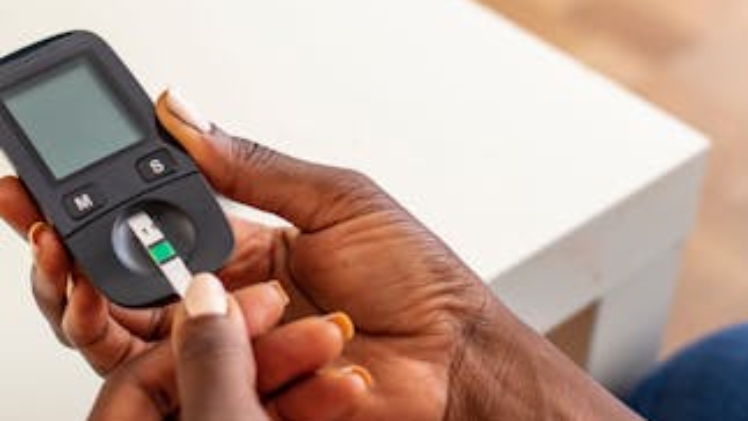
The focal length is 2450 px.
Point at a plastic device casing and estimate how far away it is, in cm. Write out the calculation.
Location: (107, 176)
Endpoints: (12, 54), (195, 271)
Span in pixels = √((195 − 12)² + (271 − 54)²) = 284 px
True span ≈ 10.7 cm
Depth = focal length × true span ÷ span in pixels = 2450 × 10.7 ÷ 284 = 92.3 cm
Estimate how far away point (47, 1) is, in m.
1.129
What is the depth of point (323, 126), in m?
1.045
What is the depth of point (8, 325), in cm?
95.0
